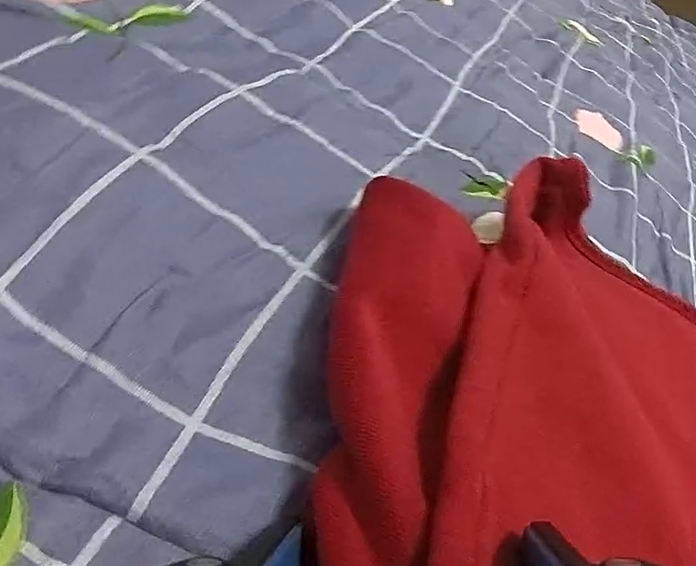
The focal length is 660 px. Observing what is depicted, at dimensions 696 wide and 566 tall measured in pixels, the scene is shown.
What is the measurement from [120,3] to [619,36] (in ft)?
2.08

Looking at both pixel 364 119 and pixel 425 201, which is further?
pixel 364 119

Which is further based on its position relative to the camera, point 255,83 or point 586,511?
point 255,83

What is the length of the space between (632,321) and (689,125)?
47.0 cm

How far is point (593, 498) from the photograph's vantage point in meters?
0.17

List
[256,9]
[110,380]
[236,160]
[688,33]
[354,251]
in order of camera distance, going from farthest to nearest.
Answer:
[688,33] > [256,9] > [236,160] > [354,251] > [110,380]

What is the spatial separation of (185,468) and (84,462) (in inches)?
1.04

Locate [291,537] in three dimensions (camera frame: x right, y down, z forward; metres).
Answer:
(-0.013, 0.053, 0.133)

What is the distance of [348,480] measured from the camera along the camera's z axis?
15.5 centimetres

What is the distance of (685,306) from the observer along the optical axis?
0.30m

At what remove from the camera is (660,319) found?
27.8 cm

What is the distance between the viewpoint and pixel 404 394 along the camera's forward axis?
172 millimetres

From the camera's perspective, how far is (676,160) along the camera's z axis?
511mm

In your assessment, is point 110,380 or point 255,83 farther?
point 255,83

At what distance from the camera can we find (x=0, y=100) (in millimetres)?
201

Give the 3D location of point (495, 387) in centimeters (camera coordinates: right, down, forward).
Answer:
(4.1, 2.9, 17.9)

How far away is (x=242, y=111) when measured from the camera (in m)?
0.26

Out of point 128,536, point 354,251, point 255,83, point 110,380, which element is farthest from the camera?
point 255,83

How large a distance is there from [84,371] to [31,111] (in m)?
0.10

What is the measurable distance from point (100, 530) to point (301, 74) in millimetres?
226

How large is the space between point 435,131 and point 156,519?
0.794 feet

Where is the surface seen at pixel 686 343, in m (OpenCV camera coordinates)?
(0.156, 0.025, 0.277)

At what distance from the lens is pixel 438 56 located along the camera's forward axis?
0.39 meters
